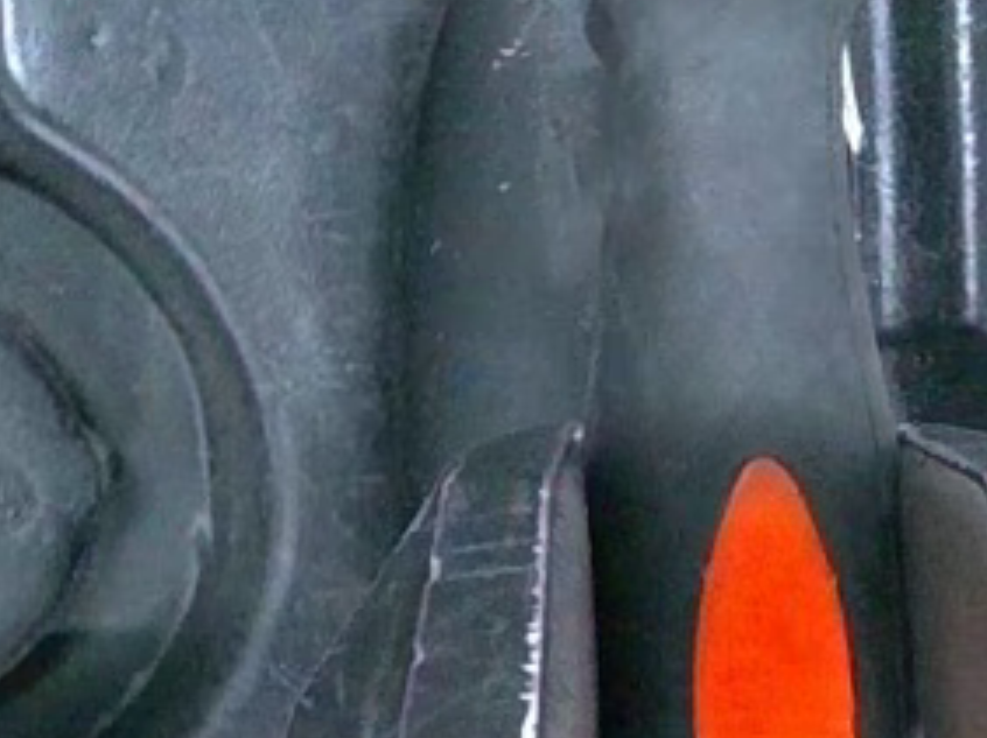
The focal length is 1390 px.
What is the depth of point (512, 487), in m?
0.09
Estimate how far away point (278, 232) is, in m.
0.09
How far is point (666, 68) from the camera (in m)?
0.09
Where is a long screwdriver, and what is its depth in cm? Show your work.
Position in the image: (747, 431)
Opposite edges: (606, 253), (854, 245)
Span in the image = √((854 − 606)² + (253 − 245)²) = 248 px
Physical span ≈ 1.6 cm
Distance = focal length × physical span ÷ span in the image = 1390 × 1.6 ÷ 248 = 9.0 cm
